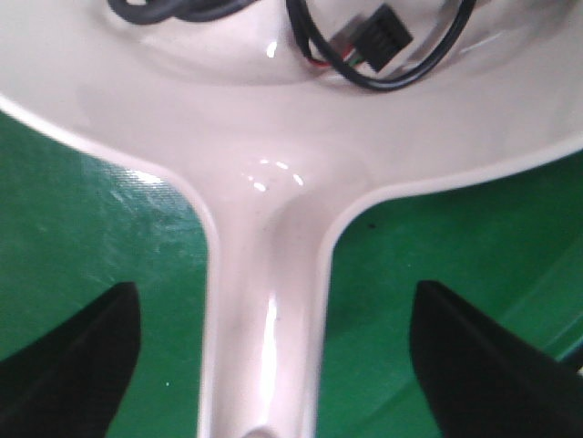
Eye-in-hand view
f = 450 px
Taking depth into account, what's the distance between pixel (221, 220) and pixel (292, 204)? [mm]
Around 20 mm.

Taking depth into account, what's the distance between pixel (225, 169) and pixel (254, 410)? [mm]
Around 62 mm.

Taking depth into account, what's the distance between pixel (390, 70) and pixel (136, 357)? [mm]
Around 114 mm.

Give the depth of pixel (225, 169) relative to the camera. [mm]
Around 119 mm.

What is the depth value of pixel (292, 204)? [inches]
The camera is 4.6 in from pixel (292, 204).

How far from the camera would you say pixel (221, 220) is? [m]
0.108 m from the camera.

